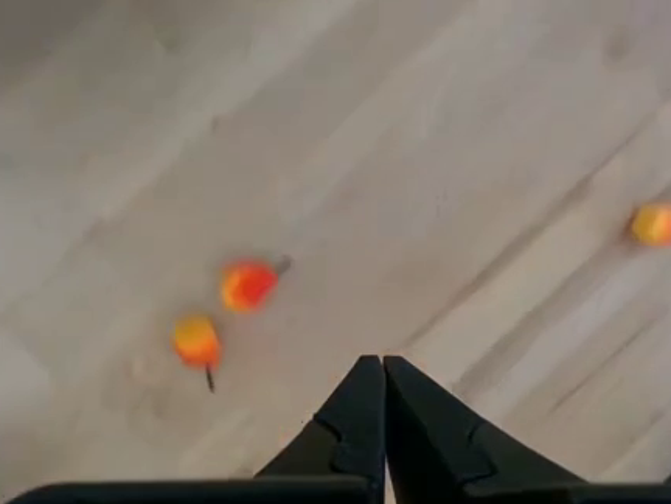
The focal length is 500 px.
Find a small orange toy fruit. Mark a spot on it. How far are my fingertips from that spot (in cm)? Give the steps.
Where the fingertips would meet: pixel (378, 373), depth ≈ 11.0 cm
Small orange toy fruit: pixel (657, 223), depth ≈ 34.7 cm
Forward = object depth − fingertip depth = 34.7 − 11.0 = 23.7 cm
Right of the fingertips ≈ 21.7 cm
Down from the fingertips ≈ -6.2 cm
Total distance = √(forward² + right² + down²) = √(23.7² + 21.7² + (-6.2)²) = 32.7 cm
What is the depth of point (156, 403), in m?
0.336
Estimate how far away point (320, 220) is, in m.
0.335
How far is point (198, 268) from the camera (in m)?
0.328
